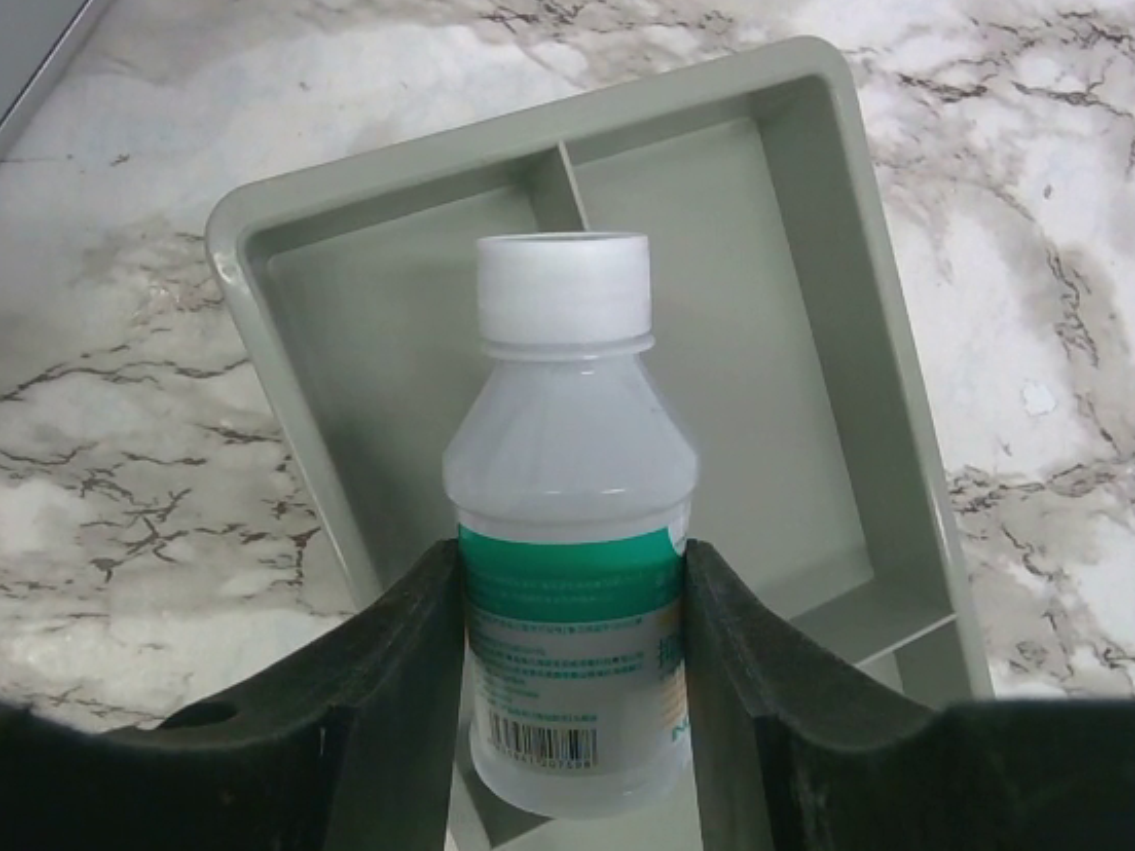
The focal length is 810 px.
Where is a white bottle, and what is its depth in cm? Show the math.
Pixel: (572, 469)
Edges: (571, 235), (571, 817)
Span in pixels = 817 − 235 = 582 px
Physical span ≈ 9.5 cm
Depth = focal length × physical span / span in pixels = 810 × 9.5 / 582 = 13.2 cm
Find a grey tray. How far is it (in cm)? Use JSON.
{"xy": [733, 157], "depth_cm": 21.2}
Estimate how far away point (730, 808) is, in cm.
7.4
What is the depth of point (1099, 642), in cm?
27.9
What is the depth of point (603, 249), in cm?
12.3
